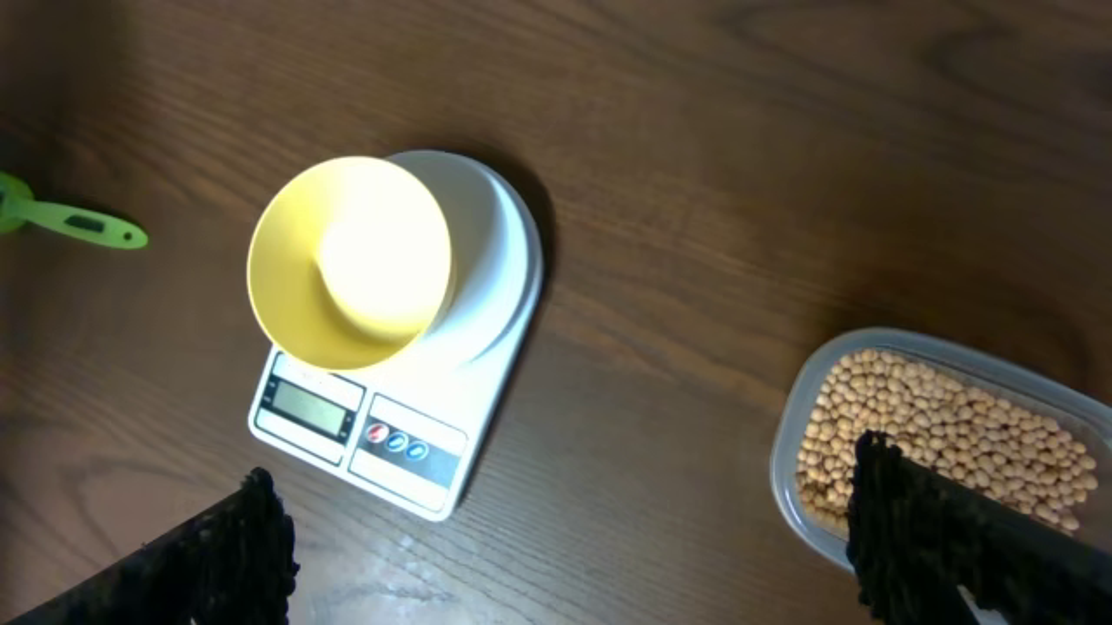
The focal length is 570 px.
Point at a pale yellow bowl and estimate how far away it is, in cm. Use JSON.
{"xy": [350, 257], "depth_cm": 34.9}
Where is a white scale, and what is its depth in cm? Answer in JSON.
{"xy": [384, 424], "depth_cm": 35.6}
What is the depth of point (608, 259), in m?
0.370
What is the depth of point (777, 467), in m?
0.277
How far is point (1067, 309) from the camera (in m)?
0.332
